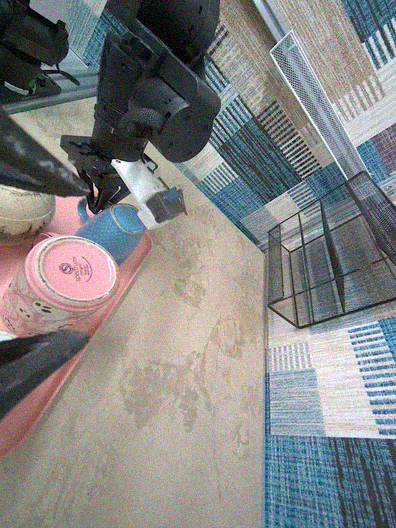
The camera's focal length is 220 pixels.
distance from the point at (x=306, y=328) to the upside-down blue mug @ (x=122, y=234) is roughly 51.0 cm
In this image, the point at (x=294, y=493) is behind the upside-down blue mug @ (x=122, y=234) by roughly 8.8 cm.
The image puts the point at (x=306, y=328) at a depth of 58.9 cm.
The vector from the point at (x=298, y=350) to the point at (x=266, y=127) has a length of 63.9 cm.
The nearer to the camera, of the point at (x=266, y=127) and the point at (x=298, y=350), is the point at (x=298, y=350).
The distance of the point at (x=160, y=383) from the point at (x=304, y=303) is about 44.3 cm.
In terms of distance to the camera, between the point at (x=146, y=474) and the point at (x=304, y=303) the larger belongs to the point at (x=304, y=303).
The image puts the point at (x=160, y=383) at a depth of 35.9 cm.
